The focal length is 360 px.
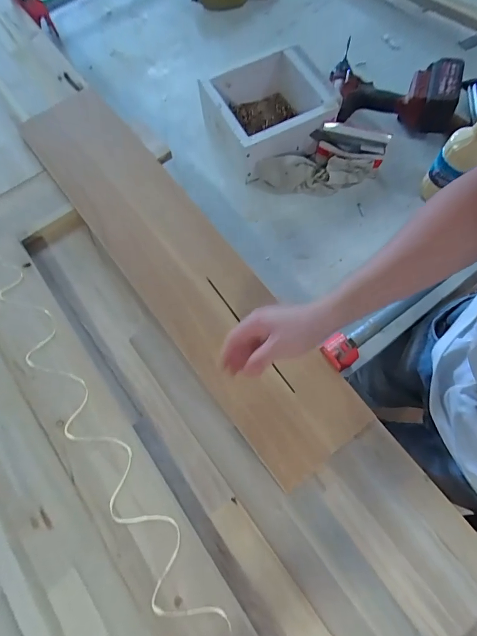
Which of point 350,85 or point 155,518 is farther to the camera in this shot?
point 350,85

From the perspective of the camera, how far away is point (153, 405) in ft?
1.64

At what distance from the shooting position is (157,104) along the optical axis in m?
0.79

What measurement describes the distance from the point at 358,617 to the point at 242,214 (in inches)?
24.39

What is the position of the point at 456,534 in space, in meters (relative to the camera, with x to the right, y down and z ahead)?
(0.270, 0.269, 0.442)

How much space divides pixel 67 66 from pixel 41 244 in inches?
15.44

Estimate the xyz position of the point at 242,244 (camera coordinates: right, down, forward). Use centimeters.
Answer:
(0.8, -13.5, 65.5)

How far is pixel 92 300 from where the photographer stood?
22.20 inches

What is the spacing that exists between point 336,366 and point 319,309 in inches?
5.47

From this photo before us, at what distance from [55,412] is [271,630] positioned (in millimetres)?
368

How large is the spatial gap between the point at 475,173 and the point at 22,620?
712mm

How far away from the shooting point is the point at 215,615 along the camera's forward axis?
0.40 metres

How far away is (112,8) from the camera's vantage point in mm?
881

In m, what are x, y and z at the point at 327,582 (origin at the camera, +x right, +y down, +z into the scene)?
(0.108, 0.321, 0.433)

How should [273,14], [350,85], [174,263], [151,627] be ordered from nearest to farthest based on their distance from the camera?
[151,627] < [174,263] < [350,85] < [273,14]

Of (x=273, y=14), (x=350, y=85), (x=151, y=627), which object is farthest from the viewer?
(x=273, y=14)

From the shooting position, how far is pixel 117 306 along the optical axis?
1.813 ft

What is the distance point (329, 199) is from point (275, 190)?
4.30 inches

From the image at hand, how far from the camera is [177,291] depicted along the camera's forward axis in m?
0.55

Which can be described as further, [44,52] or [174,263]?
[44,52]

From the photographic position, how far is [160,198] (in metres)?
0.56

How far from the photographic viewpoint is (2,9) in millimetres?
759

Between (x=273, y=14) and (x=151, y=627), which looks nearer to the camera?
(x=151, y=627)
